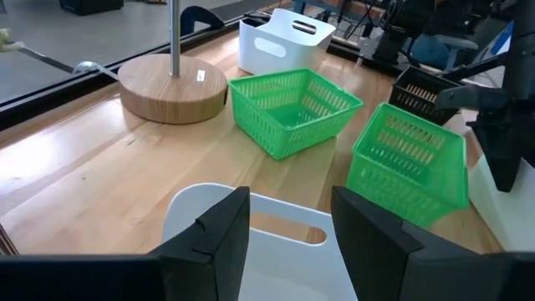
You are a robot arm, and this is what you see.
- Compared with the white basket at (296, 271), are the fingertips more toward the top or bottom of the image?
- top
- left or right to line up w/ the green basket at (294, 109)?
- right
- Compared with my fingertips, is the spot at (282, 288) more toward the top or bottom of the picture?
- bottom
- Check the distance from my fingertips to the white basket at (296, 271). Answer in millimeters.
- 120 millimeters
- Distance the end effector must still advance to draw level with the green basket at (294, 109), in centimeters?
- 33.2 centimeters
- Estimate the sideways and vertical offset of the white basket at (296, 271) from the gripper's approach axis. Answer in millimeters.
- 10 millimeters to the right, 100 millimeters down
